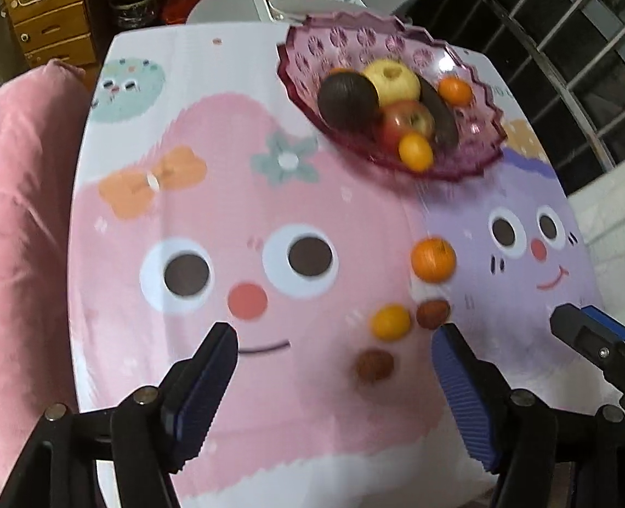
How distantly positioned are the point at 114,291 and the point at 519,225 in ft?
1.520

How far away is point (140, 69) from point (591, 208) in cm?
66.9

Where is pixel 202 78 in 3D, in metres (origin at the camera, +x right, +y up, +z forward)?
(-0.136, 0.210, 0.354)

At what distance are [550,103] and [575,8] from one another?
0.226 m

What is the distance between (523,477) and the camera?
0.048 metres

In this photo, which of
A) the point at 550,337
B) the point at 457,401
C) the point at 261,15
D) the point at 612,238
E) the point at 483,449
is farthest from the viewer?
the point at 261,15

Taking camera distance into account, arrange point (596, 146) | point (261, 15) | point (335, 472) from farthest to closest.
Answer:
point (261, 15), point (596, 146), point (335, 472)

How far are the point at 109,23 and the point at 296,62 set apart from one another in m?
1.338

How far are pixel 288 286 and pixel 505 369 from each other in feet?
0.816

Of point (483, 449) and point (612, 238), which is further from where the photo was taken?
point (612, 238)

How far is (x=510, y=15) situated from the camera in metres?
0.529

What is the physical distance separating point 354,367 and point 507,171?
0.343 metres

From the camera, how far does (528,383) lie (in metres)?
0.308

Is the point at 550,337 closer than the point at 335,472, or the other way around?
the point at 335,472

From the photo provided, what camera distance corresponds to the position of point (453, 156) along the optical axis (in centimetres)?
33.9

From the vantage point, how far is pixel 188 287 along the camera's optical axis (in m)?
0.275

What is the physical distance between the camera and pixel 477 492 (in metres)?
0.256

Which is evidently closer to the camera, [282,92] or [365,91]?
[365,91]

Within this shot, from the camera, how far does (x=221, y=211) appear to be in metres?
0.304

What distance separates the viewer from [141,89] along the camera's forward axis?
13.07 inches

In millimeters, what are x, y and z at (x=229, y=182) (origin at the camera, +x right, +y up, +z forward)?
(-80, 68, 316)

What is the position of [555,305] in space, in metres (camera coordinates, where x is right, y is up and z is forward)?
(0.313, -0.070, 0.352)

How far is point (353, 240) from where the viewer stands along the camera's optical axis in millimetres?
322
